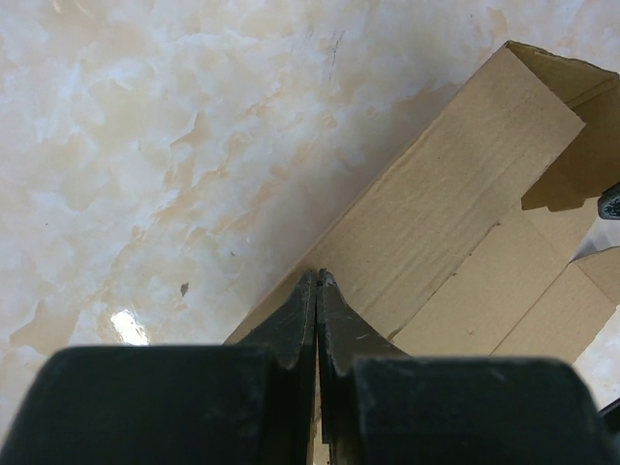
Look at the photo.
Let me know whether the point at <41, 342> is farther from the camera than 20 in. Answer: no
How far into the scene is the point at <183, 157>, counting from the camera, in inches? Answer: 9.2 in
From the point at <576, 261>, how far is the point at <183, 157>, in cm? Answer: 27.5 cm
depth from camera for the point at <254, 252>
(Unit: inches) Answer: 9.4 in
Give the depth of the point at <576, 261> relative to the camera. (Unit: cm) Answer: 26.3 cm
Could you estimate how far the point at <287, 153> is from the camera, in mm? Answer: 240 mm
